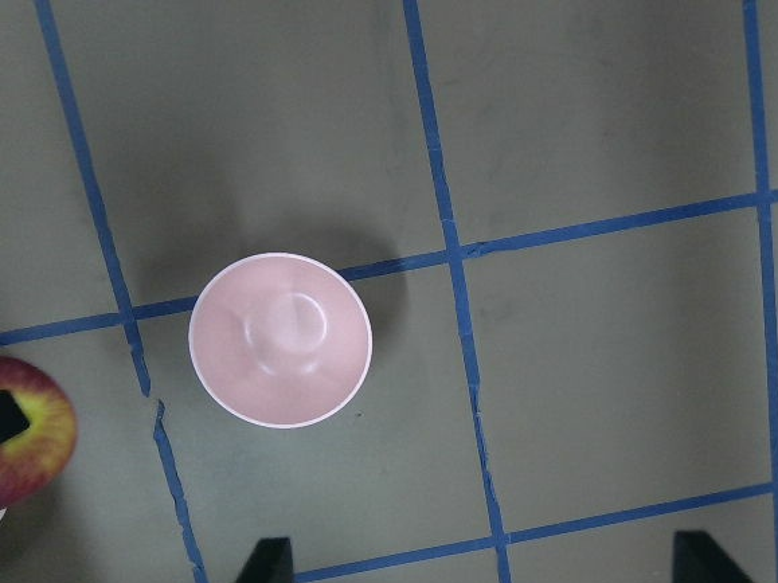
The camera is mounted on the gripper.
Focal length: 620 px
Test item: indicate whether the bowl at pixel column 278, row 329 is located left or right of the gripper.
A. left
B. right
A
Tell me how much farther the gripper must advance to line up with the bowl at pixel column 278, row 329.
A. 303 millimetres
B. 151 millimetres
A
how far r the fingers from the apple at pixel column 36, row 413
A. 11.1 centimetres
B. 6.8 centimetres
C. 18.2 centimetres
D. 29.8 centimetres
D
